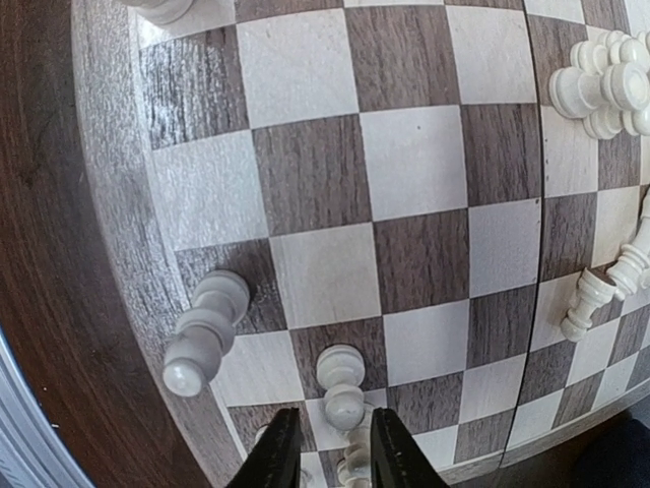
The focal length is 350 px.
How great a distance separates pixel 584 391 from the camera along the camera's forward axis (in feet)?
0.425

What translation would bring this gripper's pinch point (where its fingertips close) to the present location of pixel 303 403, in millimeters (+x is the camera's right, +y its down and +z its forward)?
(-11, 4, 23)

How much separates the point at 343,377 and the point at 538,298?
76 mm

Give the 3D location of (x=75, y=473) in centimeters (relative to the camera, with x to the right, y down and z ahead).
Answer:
(-18.3, 16.6, 16.0)

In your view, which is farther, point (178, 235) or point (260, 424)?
point (260, 424)

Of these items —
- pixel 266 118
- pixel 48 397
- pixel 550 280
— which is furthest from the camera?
pixel 48 397

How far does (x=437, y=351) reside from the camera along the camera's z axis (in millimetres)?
112

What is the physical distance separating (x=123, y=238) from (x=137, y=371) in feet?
0.259

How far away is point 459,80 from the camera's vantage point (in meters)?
0.087

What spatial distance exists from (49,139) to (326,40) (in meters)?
0.116

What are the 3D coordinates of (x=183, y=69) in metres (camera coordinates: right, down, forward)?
(-0.041, -0.047, 0.081)

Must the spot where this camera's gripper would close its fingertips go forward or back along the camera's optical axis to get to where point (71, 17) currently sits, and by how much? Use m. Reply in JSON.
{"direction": "back", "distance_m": 0.020}

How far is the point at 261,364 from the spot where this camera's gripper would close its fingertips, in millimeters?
33

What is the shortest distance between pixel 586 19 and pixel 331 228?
0.390 feet

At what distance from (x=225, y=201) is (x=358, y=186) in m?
0.037

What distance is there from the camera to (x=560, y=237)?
10.3 centimetres

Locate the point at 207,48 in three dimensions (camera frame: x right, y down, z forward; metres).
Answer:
(-0.033, -0.053, 0.080)

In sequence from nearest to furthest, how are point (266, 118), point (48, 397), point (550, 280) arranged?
point (266, 118)
point (550, 280)
point (48, 397)

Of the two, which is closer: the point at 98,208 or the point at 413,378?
the point at 98,208

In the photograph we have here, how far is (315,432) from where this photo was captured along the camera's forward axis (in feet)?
0.392

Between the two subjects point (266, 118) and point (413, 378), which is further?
point (413, 378)

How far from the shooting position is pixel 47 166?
107mm

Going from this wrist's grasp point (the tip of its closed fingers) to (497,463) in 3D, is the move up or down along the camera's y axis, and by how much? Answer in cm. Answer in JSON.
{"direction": "down", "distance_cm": 5.9}

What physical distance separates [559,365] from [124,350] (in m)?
0.194

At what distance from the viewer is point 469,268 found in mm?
103

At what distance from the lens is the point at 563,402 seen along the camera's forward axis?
0.129 meters

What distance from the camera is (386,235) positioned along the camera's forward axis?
3.88 inches
